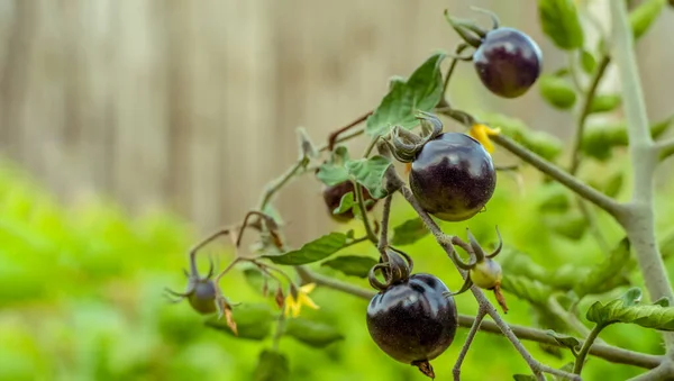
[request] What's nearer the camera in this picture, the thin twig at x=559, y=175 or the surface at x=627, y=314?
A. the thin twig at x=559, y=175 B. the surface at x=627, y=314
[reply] B.
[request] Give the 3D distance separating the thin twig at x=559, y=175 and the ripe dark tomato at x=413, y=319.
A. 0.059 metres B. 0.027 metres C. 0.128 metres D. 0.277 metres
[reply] C.
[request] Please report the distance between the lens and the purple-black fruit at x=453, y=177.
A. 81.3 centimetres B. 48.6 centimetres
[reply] B.
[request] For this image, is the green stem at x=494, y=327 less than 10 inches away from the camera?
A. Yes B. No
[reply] B.
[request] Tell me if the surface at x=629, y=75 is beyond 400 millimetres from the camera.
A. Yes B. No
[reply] A.
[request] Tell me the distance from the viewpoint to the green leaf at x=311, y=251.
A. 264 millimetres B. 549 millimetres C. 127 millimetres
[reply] B.
